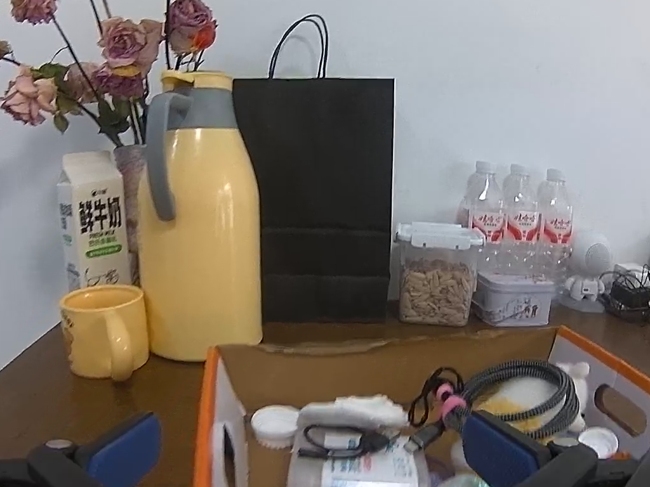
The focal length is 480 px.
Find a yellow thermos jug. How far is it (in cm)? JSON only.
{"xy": [203, 229], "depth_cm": 47.2}
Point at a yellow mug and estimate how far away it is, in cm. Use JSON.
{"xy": [103, 332], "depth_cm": 43.4}
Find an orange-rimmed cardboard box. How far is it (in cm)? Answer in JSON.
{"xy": [206, 432], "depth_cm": 24.9}
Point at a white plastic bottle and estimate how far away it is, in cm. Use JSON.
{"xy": [353, 482], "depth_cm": 25.3}
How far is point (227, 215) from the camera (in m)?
0.483
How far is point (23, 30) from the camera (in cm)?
61.5
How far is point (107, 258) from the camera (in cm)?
56.5
